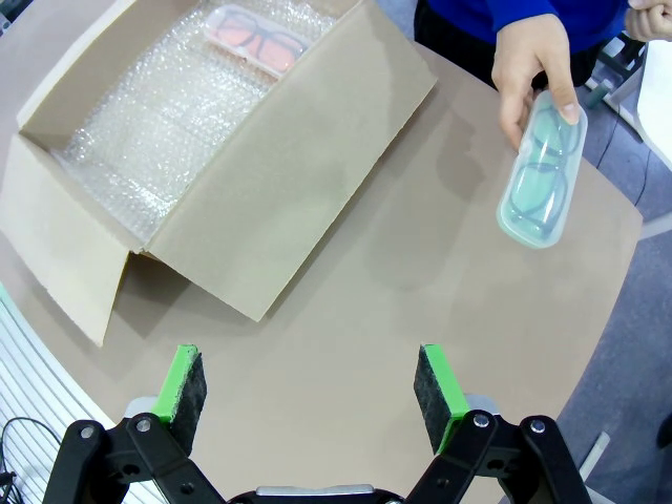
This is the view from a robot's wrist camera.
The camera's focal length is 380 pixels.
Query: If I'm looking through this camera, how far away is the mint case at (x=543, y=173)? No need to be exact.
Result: about 270 mm
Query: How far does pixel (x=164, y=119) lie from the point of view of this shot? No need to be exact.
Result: about 402 mm
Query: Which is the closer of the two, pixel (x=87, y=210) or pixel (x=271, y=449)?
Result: pixel (x=87, y=210)
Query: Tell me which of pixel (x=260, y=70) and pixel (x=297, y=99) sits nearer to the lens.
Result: pixel (x=297, y=99)
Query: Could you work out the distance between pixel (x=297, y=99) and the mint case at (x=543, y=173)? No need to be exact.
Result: about 223 mm
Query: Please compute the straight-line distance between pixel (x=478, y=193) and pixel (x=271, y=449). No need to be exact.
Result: about 351 mm
